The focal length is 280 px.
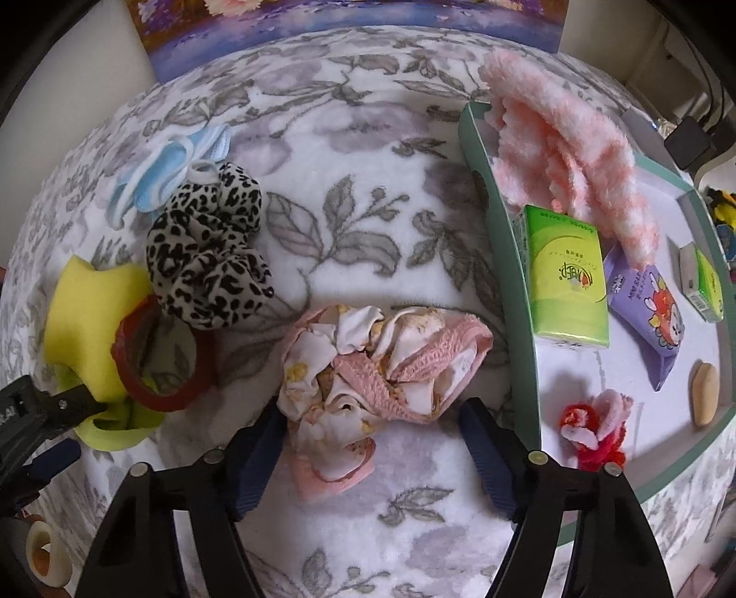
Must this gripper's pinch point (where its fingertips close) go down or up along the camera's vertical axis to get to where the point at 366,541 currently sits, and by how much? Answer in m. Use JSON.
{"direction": "down", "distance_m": 0.067}

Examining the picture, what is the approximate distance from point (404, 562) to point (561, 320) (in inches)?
5.30

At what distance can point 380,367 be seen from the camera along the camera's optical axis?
9.9 centimetres

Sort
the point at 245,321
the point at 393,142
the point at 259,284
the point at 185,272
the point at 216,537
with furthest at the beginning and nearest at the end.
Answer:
the point at 393,142 > the point at 245,321 > the point at 259,284 > the point at 185,272 > the point at 216,537

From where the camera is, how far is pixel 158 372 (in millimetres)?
125

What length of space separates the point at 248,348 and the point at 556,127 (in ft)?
0.621

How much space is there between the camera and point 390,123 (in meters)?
0.154

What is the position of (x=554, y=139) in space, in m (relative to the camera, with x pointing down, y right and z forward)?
(-0.099, 0.097, 0.104)

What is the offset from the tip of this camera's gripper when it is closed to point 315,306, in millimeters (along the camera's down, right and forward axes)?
(-45, -28, 1)

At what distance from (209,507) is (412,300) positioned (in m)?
0.114

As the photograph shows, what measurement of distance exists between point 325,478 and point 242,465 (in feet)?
0.128

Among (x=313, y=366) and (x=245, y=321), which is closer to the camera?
(x=313, y=366)

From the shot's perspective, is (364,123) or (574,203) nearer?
(574,203)

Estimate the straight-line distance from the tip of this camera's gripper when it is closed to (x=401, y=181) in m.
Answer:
0.118

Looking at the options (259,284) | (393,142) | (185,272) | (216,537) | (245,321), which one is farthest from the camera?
(393,142)

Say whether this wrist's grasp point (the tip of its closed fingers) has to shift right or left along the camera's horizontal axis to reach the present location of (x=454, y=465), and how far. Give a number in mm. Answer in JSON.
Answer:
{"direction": "right", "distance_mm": 36}

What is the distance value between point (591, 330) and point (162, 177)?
227 millimetres

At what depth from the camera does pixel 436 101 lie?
0.524 feet

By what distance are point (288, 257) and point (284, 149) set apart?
83mm

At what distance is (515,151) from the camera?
125 millimetres

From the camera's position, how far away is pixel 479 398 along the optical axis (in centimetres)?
11.1

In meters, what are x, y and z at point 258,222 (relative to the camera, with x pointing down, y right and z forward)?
(-0.051, -0.057, 0.127)

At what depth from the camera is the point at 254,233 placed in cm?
13.9

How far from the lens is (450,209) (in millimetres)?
139

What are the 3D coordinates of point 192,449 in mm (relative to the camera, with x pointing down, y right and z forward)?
(66, -95, 116)

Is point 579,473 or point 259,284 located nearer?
point 579,473

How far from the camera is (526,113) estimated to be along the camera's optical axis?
0.101 metres
